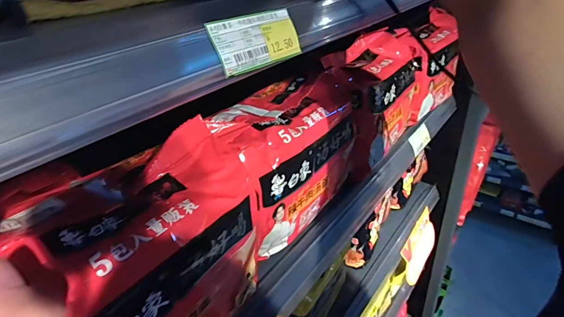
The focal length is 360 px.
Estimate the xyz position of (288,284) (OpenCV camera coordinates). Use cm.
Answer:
(0.8, 14.8, 42.6)

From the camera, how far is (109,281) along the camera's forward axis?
23.3 cm

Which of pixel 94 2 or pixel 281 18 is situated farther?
pixel 94 2

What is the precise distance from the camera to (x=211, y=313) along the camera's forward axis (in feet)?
1.05

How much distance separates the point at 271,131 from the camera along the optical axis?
1.247 ft

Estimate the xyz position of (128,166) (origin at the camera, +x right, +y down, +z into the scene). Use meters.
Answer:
(-0.138, 0.007, 0.329)

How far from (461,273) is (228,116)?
69.14 inches

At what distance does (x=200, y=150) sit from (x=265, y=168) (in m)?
0.07

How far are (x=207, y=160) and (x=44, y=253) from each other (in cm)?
13.5

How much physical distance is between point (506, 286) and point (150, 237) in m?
1.96

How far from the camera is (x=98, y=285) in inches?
9.02

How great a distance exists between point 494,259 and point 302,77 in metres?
1.68

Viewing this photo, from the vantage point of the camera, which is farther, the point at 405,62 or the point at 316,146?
the point at 405,62

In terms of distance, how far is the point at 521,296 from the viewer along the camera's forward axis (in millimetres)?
1703

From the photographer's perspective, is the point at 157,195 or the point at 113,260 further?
the point at 157,195

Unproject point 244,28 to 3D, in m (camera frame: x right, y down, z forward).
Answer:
(-0.027, -0.094, 0.262)

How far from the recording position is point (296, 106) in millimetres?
423

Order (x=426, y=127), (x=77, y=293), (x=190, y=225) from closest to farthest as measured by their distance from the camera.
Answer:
1. (x=77, y=293)
2. (x=190, y=225)
3. (x=426, y=127)

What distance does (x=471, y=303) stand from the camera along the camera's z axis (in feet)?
5.82

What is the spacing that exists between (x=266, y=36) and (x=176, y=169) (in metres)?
0.14

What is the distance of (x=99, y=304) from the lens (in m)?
0.23

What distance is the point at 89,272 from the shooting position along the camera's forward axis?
0.23 m

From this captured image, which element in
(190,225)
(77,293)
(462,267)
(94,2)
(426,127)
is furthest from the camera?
(462,267)
